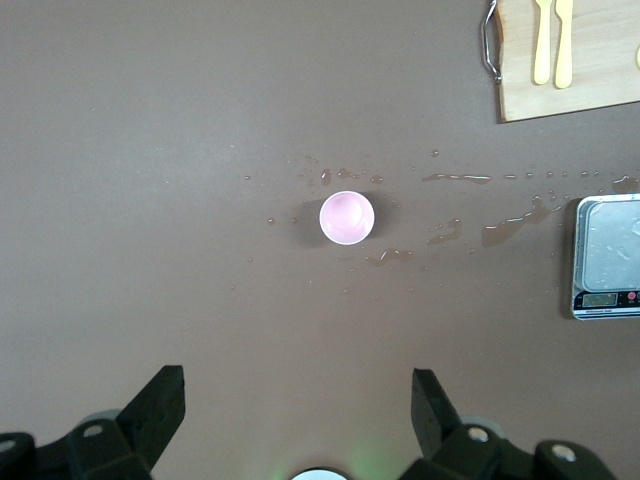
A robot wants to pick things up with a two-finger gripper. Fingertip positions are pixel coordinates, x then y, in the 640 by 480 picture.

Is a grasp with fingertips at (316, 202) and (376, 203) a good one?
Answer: Yes

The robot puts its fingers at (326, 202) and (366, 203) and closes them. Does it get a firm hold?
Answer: No

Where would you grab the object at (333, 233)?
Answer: [[317, 224], [375, 207]]

